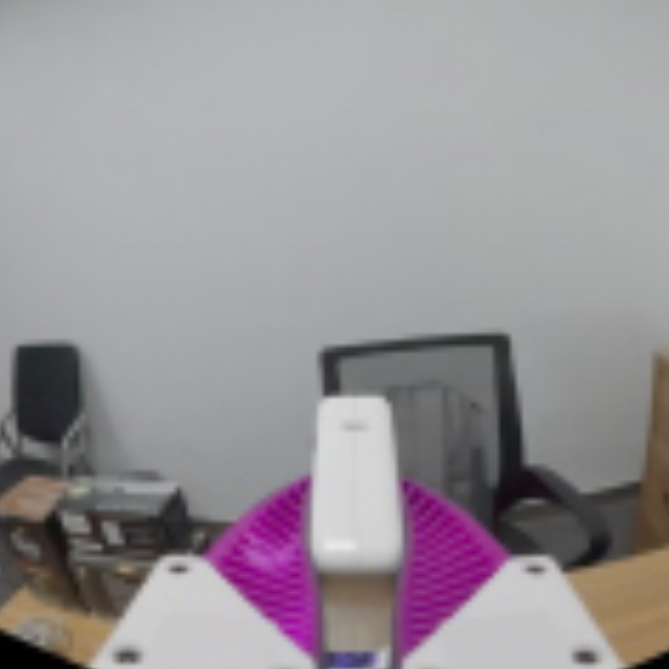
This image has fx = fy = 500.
What's the depth of pixel (76, 189) in this frame in m?

1.58

Can you measure pixel (394, 36) to pixel (303, 331) in m?

0.99

Distance of pixel (76, 189) relative to pixel (439, 212) in m?

1.28

Need depth of pixel (303, 331) from the camera. (Unit: m)

1.58

